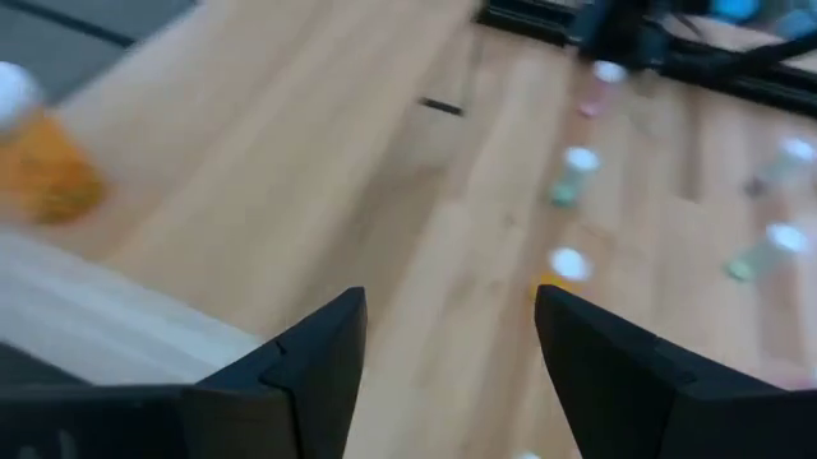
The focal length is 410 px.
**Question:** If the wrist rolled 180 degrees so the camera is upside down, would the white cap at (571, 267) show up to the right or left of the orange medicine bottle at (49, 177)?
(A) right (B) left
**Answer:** (B) left

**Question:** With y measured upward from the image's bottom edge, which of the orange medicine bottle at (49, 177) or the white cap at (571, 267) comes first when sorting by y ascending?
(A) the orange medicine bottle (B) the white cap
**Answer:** (B) the white cap

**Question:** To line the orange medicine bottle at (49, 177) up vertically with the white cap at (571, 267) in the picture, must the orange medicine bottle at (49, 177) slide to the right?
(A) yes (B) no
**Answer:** (A) yes

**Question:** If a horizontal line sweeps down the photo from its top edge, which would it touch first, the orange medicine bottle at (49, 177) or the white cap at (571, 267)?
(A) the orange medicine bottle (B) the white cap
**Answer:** (A) the orange medicine bottle

